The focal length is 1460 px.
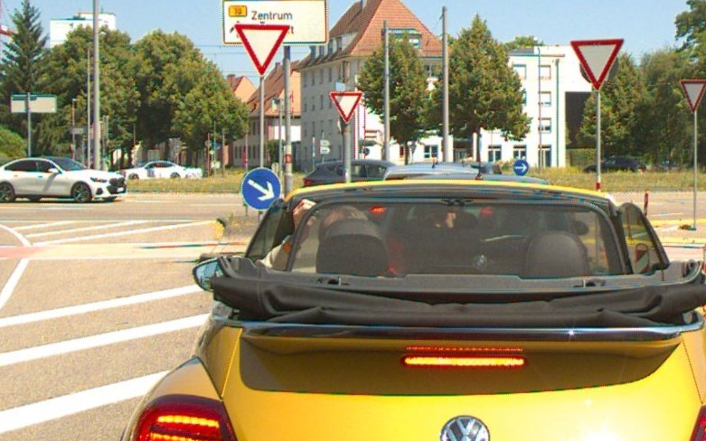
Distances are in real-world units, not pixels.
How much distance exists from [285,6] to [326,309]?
72.8 feet

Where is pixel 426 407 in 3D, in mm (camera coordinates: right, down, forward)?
(171, 413, 3414)

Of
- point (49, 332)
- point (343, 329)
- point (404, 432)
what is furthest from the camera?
point (49, 332)

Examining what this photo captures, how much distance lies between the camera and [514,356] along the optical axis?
3.47 m

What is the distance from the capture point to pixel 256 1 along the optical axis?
25444mm

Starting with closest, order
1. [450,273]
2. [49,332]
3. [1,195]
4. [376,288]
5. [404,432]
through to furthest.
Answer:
[404,432], [376,288], [450,273], [49,332], [1,195]

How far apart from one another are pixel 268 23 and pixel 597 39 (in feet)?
21.7

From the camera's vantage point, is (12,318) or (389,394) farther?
(12,318)

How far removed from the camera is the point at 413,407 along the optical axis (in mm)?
3380

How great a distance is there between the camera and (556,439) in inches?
129

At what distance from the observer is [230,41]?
25426mm

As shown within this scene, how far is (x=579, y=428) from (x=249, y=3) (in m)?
22.6

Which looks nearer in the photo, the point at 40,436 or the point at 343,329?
the point at 343,329

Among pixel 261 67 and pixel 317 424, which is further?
pixel 261 67

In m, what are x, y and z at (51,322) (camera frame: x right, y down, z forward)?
(-2.96, 0.95, 14.76)

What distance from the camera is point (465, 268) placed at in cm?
466

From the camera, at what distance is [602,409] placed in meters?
3.36

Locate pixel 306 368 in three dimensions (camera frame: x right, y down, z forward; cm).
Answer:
(-11, 34, 354)

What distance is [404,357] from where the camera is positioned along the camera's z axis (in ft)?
11.4

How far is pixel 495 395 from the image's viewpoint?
11.2 ft

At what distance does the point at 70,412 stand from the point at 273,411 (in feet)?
19.6

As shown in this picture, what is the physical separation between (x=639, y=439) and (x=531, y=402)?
0.26 meters

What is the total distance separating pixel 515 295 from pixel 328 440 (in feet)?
2.21
